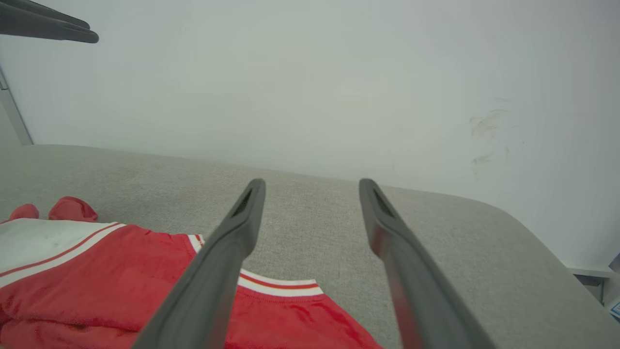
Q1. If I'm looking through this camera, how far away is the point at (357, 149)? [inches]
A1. Approx. 23.9 in.

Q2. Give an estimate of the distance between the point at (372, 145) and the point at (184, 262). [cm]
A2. Approx. 48.8 cm.

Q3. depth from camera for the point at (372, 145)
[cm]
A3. Approx. 59.8 cm.

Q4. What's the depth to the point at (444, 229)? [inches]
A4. Approx. 13.6 in.

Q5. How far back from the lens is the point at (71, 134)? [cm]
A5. Approx. 69.9 cm.

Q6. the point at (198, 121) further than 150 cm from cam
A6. Nope.

